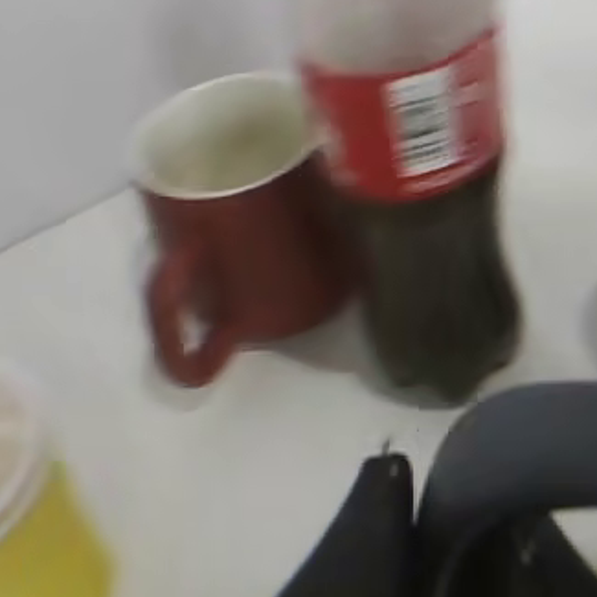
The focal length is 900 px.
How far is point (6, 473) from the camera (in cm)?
28.9
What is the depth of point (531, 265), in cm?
38.9
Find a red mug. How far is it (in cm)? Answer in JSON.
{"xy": [204, 204], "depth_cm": 32.1}
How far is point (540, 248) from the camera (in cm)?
39.5
